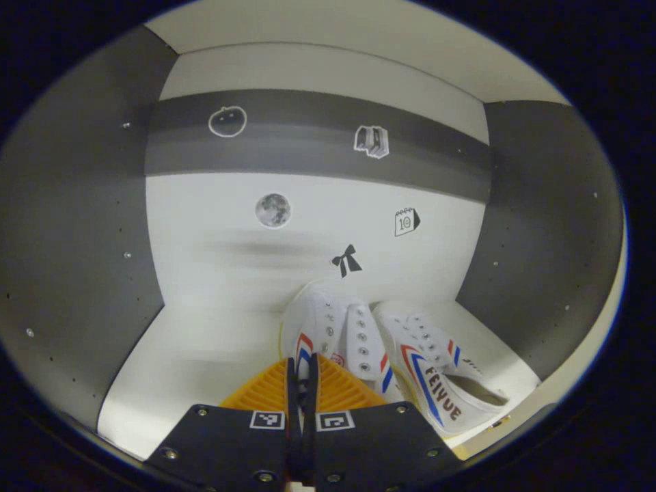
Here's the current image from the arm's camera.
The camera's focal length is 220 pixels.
Prompt: Say which is nearer to the lens: point 321,238 or point 365,286.
Response: Point 321,238

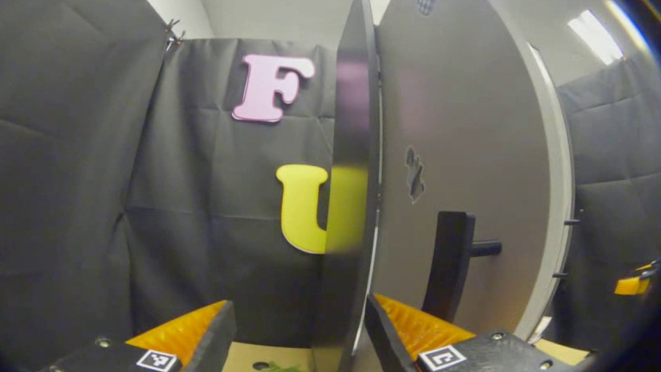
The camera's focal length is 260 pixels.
Prompt: Say which is nearer to the lens: point 198,263 or point 399,112.
Response: Point 399,112

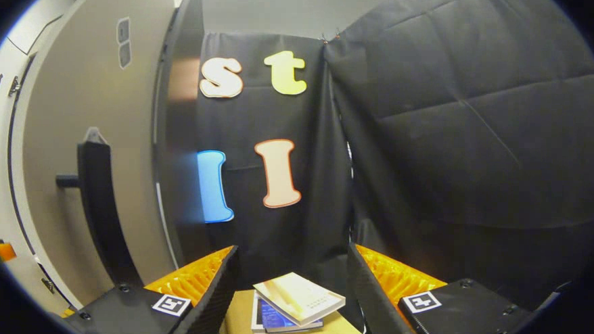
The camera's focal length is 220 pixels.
Prompt: Say which is nearer to the lens: point 251,201 or point 395,63.
Response: Point 395,63

